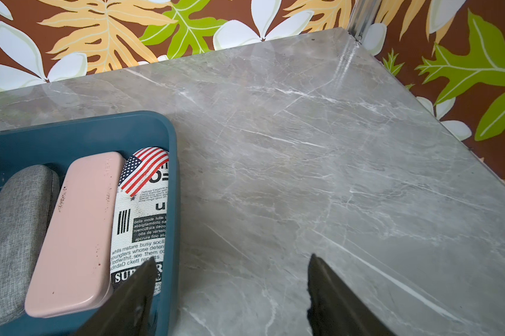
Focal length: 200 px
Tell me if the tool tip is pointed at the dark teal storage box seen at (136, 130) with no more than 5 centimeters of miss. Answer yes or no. no
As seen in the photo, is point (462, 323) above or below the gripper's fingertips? below
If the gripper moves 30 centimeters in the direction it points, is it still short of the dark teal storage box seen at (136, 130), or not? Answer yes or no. no
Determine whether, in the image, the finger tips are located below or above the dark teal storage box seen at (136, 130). below
